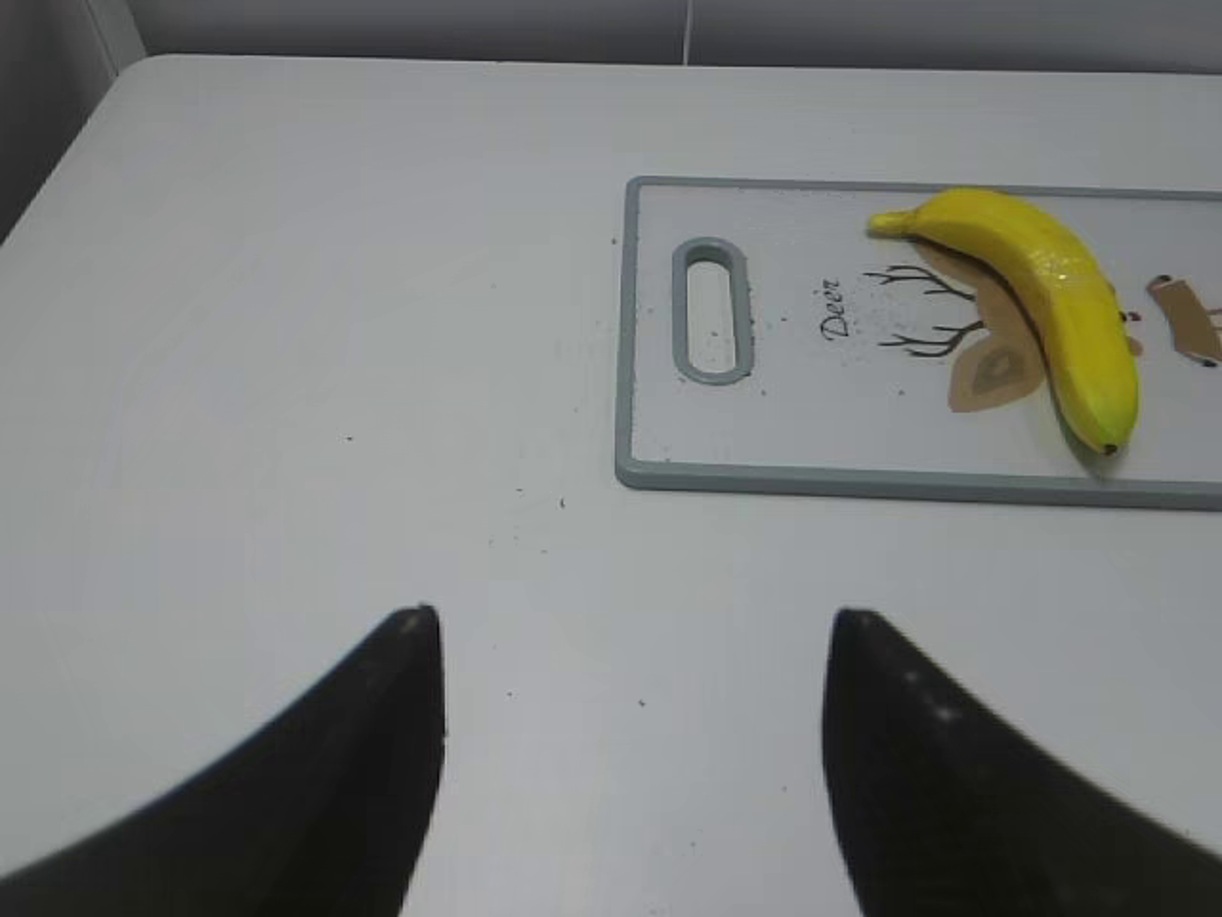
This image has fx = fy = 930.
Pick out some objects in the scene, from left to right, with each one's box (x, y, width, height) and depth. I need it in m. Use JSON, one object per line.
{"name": "gray cutting board", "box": [615, 178, 607, 330], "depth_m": 0.456}
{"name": "yellow banana", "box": [869, 187, 271, 268], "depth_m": 0.447}

